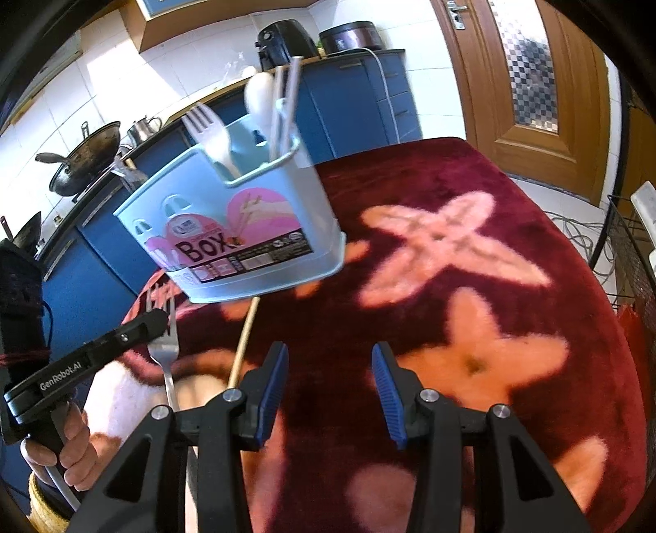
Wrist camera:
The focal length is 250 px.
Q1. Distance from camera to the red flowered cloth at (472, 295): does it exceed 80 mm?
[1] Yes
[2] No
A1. [1] Yes

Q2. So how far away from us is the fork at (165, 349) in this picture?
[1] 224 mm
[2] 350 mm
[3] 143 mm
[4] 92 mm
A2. [3] 143 mm

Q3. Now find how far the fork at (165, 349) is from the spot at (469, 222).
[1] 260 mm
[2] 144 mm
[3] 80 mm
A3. [1] 260 mm

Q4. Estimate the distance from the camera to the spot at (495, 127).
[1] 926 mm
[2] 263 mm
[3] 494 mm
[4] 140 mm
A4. [1] 926 mm

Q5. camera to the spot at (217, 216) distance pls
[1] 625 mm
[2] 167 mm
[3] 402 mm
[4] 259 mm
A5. [2] 167 mm

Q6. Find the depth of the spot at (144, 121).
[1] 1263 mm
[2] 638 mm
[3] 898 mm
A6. [2] 638 mm

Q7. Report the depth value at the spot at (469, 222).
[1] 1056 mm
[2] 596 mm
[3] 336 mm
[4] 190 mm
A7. [4] 190 mm

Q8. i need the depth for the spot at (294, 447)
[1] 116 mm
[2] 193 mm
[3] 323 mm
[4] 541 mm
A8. [1] 116 mm

